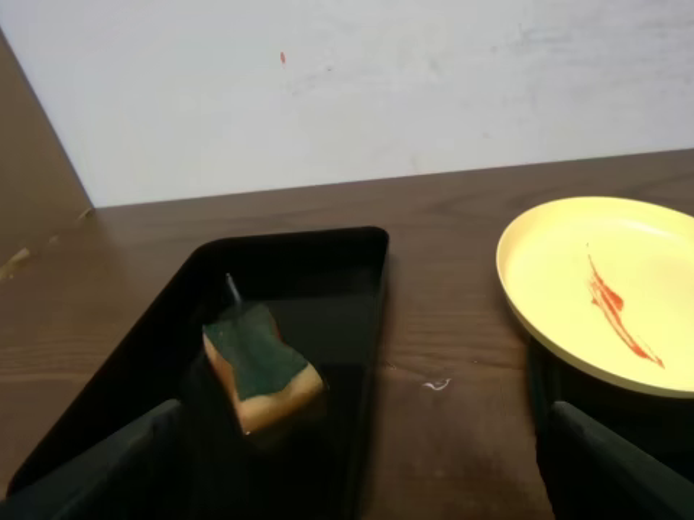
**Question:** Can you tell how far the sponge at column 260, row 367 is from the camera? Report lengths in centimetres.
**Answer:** 31.2

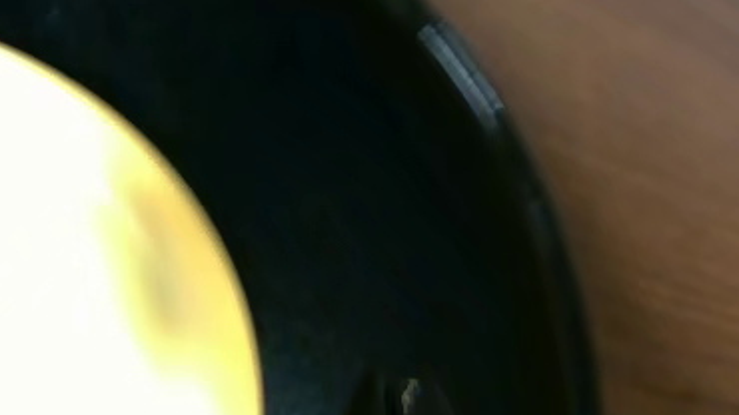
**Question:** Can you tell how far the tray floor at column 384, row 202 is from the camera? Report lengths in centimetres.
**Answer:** 20.4

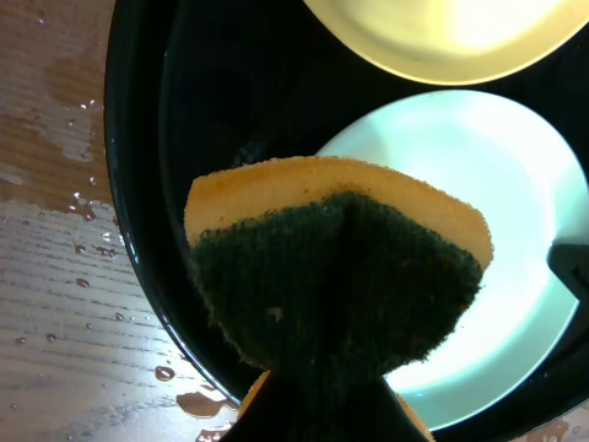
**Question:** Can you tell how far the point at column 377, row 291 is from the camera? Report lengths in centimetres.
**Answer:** 6.5

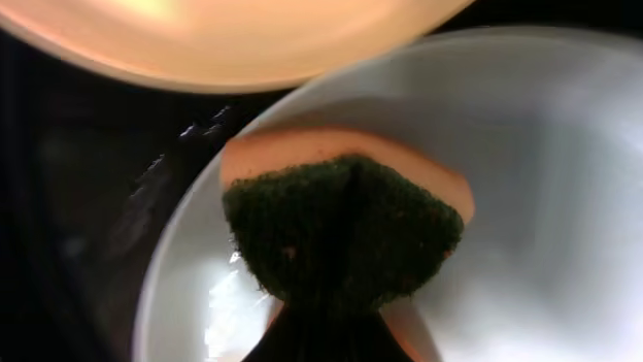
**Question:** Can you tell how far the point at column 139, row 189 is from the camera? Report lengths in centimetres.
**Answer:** 10.9

